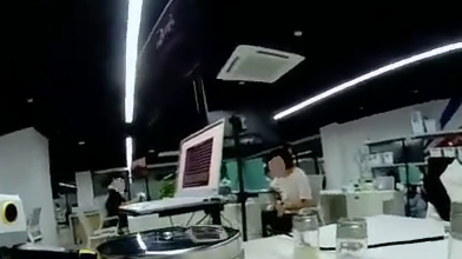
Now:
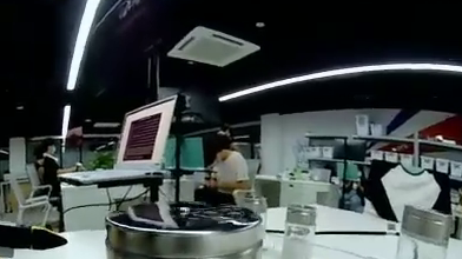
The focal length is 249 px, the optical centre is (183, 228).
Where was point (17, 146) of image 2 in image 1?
[83, 180]
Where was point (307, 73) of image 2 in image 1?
[354, 77]
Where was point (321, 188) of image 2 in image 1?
[386, 197]
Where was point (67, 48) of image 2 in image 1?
[115, 82]
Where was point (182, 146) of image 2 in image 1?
[243, 169]
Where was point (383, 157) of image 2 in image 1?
[442, 153]
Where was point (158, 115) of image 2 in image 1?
[210, 140]
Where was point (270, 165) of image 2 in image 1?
[335, 179]
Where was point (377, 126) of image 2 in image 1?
[431, 121]
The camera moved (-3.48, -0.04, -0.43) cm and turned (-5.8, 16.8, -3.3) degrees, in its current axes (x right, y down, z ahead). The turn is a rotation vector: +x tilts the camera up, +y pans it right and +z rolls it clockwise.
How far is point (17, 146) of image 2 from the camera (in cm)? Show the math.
Same point in image 1: (83, 180)
Lens distortion: too large to triangulate
Estimated depth ≈ 419.2 cm
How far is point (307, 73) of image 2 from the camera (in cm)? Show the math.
Same point in image 1: (354, 77)
Lens distortion: too large to triangulate
Estimated depth ≈ 287.5 cm
